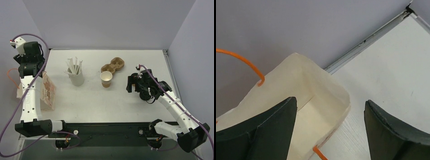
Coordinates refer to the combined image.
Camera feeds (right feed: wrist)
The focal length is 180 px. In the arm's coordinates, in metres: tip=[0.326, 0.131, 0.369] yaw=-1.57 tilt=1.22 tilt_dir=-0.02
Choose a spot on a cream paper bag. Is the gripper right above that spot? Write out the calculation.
Cream paper bag: at (305, 84)
Where the gripper would land: (326, 130)
Gap right in the picture ≈ -0.049 m
Gap up in the picture ≈ 0.085 m
Picture right, in the arm's axes = (cos(yaw), sin(yaw)) = (cos(-1.57), sin(-1.57)) = (0.001, -1.000)
Picture up, in the arm's axes = (-sin(yaw), cos(yaw)) = (1.000, 0.001)
Move = gap right × picture right + gap up × picture up = -0.049 × (0.001, -1.000) + 0.085 × (1.000, 0.001) = (0.085, 0.049) m
New position = tip + move = (0.326, 0.131) + (0.085, 0.049) = (0.411, 0.180) m
Distance to move = √(0.085² + 0.049²) = 0.098 m
Lined up (within 0.02 m)? 0.098 ≥ 0.02, so no
